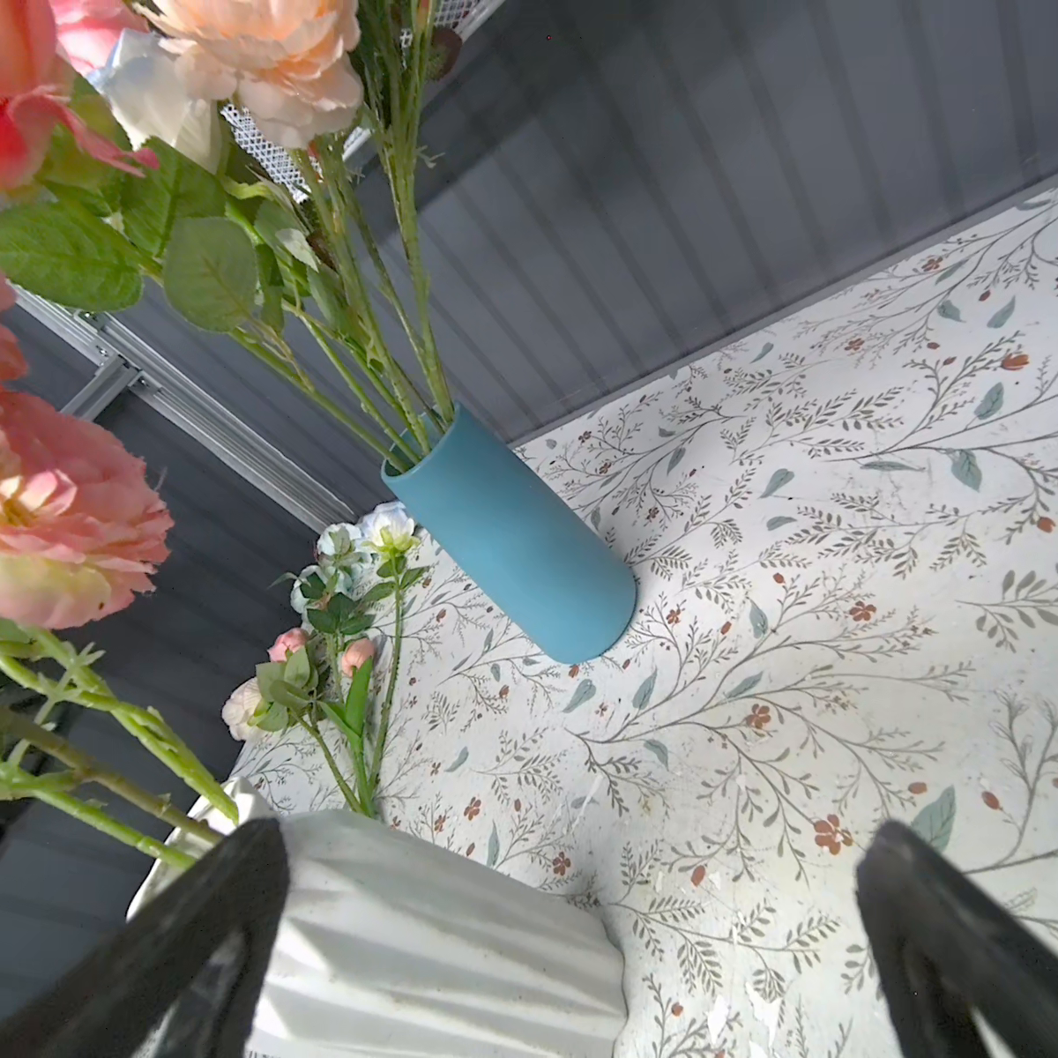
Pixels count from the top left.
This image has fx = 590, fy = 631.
If a bug swapped left and right in a detector, which object would it wrongly call the left one, the pink bloom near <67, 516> or the white vase near <425, 957>?

The white vase

Starting a slow downward pan at the top of the picture, which would a viewer see before the other: the pink bloom or the white vase near <425, 957>?

The pink bloom

If the white vase near <425, 957> were put where the blue vase near <495, 516> is and the blue vase near <495, 516> where the white vase near <425, 957> is, would the blue vase near <495, 516> be moving away from the camera?

No

Which of the pink bloom or the blue vase near <495, 516> could a straight wire from the camera reach only using the longer length?

The blue vase

If this photo were mirrored by mistake, on which side of the blue vase near <495, 516> would the pink bloom appear, right or left?

Right

